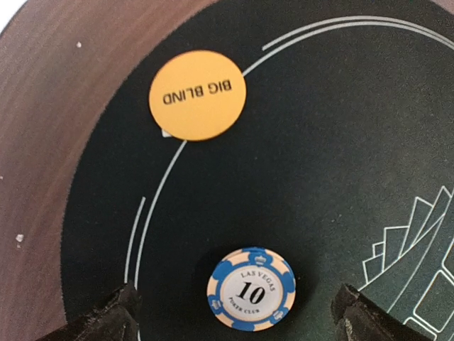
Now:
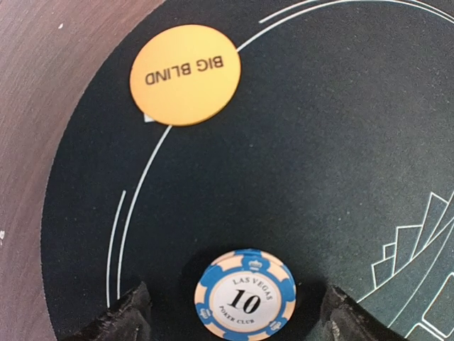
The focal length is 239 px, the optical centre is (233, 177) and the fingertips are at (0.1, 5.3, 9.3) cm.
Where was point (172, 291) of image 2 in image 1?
[185, 285]
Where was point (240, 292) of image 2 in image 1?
[247, 284]
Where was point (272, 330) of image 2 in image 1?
[275, 319]
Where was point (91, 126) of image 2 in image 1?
[113, 139]
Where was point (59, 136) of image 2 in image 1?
[81, 147]
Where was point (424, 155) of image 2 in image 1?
[409, 163]
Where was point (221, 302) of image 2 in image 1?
[230, 294]
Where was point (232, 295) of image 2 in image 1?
[240, 287]
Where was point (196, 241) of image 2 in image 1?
[208, 241]
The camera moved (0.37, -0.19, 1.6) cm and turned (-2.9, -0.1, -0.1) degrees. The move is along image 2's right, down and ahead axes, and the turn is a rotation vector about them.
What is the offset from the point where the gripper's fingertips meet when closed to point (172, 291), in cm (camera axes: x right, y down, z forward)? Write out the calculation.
In image 1: (185, 285)
Lens distortion: too large to triangulate
Estimated depth ~ 9.5 cm
Right of the camera ~ -2.7 cm
Down from the camera ~ 5.0 cm
From the fingertips = (right, down, depth) - fingertips = (-2.7, 5.0, 9.5) - (0.1, 5.3, 9.3) = (-2.8, -0.3, 0.2) cm
Would closing now pinch that exact spot? maybe
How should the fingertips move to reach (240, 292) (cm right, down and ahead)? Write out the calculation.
In image 1: (247, 284)
Lens distortion: large, but it has little effect on this depth
With the camera's turn undone = (247, 284) rotated by (2.9, 0.1, 0.1) degrees = (247, 270)
Parallax in y = 270 - 292 = -22 px
Pixels from centre = 270 - 177 = 93 px
Depth = (focal length * move down - pixels from centre * move ahead) / parallax = (239 * (-0.19) - 93 * 1.6) / (-22) = (-45.41 - 148.8) / (-22) = -194.21 / (-22) = 8.8 cm
Right of the camera ~ 0.3 cm
Down from the camera ~ 4.6 cm
From the fingertips = (right, down, depth) - fingertips = (0.3, 4.6, 8.8) - (0.1, 5.3, 9.3) = (0.2, -0.7, -0.5) cm
Would closing now pinch that exact spot? yes
